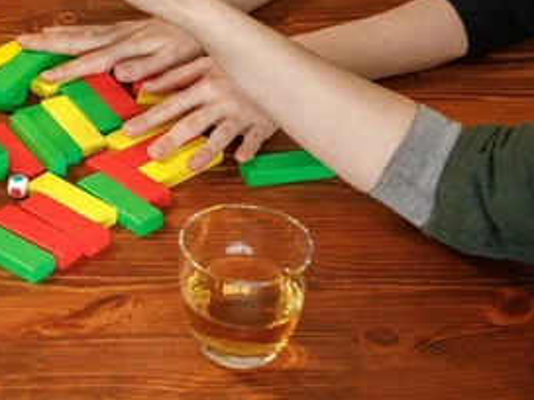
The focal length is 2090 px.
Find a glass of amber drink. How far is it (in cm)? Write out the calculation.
Location: (244, 281)
Edges: (242, 369), (246, 204)
Size in pixels = sqrt((246 - 242)^2 + (369 - 204)^2) = 165 px
True size ≈ 10.4 cm
Depth = focal length * true size / size in pixels = 2090 * 10.4 / 165 = 131.7 cm
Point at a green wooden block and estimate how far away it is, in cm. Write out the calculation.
Location: (283, 169)
Edges: (240, 171), (328, 167)
Size in pixels = sqrt((328 - 240)^2 + (171 - 167)^2) = 88 px
True size ≈ 6.2 cm
Depth = focal length * true size / size in pixels = 2090 * 6.2 / 88 = 147.2 cm
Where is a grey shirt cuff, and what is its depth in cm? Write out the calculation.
Location: (419, 167)
Edges: (399, 214), (438, 112)
Size in pixels = sqrt((438 - 399)^2 + (214 - 112)^2) = 109 px
True size ≈ 7.3 cm
Depth = focal length * true size / size in pixels = 2090 * 7.3 / 109 = 140.0 cm
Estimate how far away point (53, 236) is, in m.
1.401
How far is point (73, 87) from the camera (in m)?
1.552
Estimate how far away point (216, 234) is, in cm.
137.8
